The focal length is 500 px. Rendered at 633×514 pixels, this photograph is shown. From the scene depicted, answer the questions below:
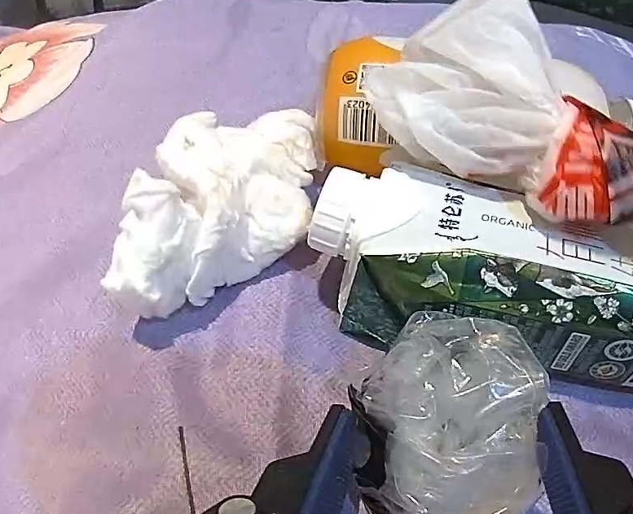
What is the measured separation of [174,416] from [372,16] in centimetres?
25.0

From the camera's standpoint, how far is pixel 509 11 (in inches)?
5.65

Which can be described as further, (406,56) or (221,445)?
(406,56)

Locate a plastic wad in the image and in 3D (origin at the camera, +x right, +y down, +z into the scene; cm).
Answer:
[460,437], at (3.1, 4.1, 10.5)

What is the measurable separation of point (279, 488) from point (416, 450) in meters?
0.04

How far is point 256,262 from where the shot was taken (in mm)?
170

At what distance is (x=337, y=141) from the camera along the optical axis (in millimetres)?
181

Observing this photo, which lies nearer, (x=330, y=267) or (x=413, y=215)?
(x=413, y=215)

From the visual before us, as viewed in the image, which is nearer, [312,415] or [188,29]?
[312,415]

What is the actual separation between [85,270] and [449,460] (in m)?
0.14

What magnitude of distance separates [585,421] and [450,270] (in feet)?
0.24

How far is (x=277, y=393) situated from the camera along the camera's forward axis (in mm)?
149

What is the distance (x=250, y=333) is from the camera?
161mm

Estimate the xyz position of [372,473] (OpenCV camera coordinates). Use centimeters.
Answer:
(1.2, 5.1, 11.1)

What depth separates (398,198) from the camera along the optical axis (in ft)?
0.49

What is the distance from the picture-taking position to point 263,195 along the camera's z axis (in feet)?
0.55

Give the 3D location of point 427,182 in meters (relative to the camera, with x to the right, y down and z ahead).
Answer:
(0.034, -0.024, 0.154)

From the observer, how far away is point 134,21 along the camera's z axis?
0.27m
